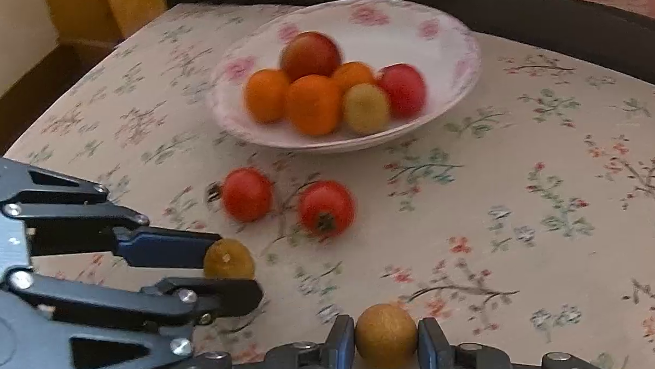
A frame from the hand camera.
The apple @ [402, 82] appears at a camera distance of 22.6 cm.
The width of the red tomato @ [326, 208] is 2.7 cm.
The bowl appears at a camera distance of 29.5 cm.
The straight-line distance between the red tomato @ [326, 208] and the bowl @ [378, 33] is 18.0 cm.
